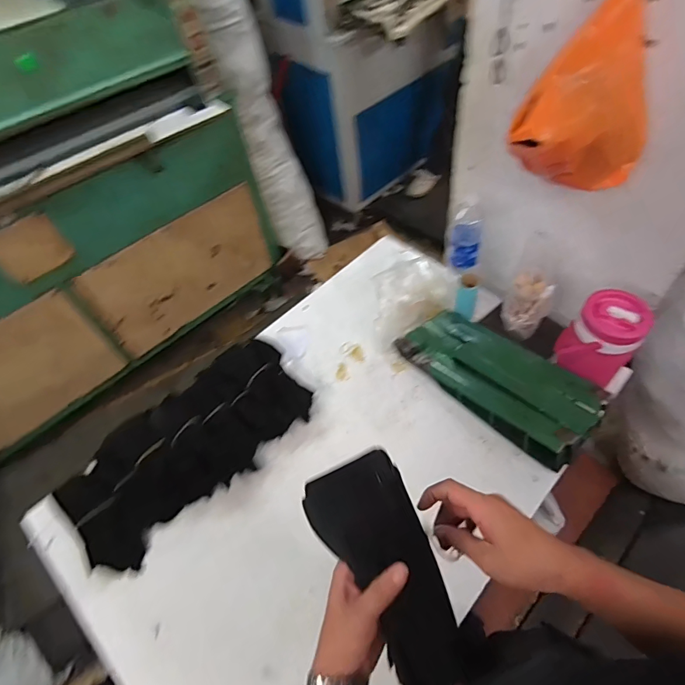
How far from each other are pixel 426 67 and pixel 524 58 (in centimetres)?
152.9

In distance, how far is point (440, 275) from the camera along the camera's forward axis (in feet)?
3.847

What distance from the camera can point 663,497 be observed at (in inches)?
50.87

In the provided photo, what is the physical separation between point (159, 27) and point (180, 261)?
83.9 cm

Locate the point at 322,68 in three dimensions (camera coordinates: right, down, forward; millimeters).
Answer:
(-85, -1287, 2088)

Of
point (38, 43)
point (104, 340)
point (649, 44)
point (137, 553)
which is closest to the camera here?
point (649, 44)

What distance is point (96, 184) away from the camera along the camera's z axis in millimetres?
1533

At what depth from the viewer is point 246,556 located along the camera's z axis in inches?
35.72

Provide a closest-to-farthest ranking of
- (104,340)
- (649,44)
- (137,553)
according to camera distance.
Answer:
1. (649,44)
2. (137,553)
3. (104,340)

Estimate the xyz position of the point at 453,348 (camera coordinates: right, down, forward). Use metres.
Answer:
(0.301, 0.018, 1.131)

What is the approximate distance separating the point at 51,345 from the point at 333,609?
1788 millimetres

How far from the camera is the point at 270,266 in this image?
2393mm

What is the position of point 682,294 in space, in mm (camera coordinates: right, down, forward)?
(804, -111, 961)

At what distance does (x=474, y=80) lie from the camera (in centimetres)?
101.1

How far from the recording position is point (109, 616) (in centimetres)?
85.2

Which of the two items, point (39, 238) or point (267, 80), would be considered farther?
point (267, 80)

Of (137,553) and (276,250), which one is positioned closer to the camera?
(137,553)

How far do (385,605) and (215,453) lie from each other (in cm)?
68.5

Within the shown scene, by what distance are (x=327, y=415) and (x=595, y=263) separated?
31.07 inches

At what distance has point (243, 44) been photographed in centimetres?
178.3

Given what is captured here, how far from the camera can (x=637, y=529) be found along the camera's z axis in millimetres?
1308

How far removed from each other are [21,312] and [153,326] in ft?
1.590
